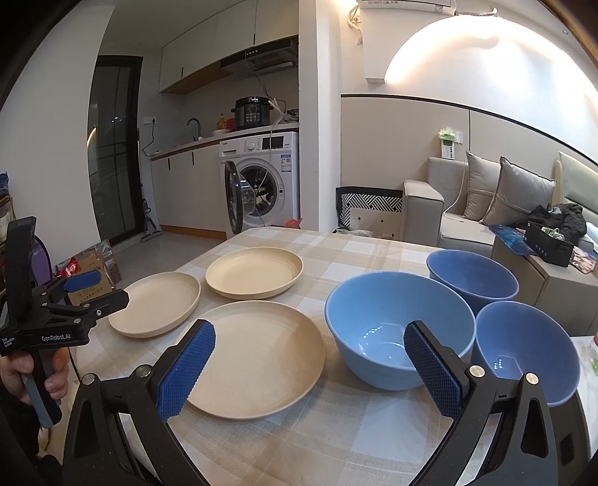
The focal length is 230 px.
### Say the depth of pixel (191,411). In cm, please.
18.8 cm

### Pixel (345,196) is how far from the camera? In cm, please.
180.9 cm

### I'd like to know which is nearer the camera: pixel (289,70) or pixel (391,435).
pixel (391,435)

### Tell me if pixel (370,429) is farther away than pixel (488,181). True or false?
false

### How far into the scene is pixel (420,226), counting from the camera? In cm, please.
99.1 cm

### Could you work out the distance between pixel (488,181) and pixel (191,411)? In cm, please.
170.4 cm

